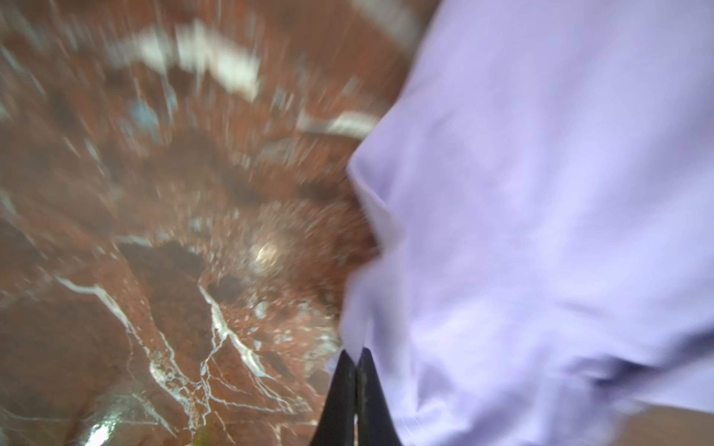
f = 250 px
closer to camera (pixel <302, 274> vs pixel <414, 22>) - Pixel <414, 22>.
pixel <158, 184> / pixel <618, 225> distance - 195 millimeters.
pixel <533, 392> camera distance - 131 millimeters.
